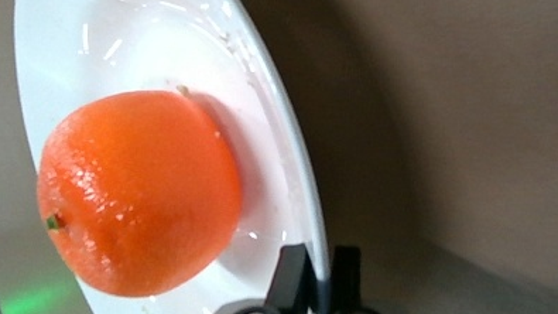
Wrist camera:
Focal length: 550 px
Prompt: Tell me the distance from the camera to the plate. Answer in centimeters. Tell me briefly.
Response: Measured from the camera, the plate is 22.3 cm away.

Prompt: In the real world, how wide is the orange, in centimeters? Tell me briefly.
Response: The orange measures 7.3 cm across.

